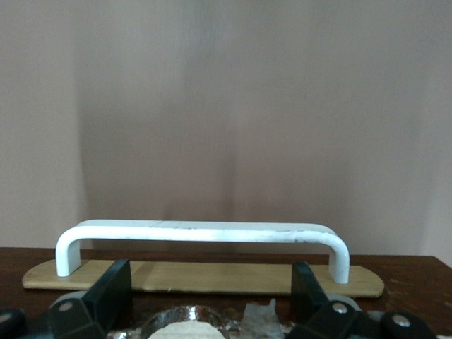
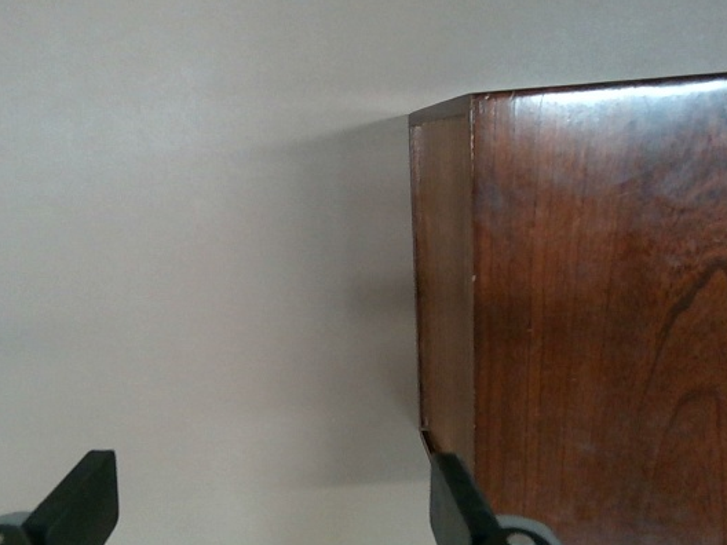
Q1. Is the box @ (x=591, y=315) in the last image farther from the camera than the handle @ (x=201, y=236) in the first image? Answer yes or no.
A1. yes

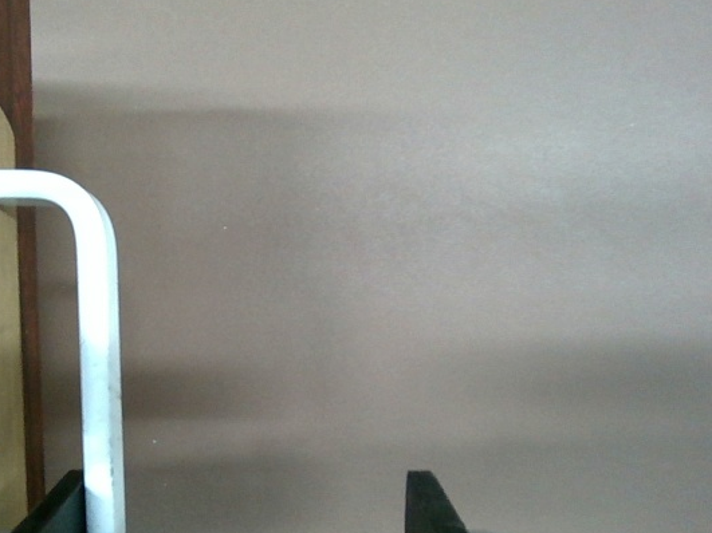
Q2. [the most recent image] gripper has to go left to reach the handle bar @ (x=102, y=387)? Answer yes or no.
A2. yes

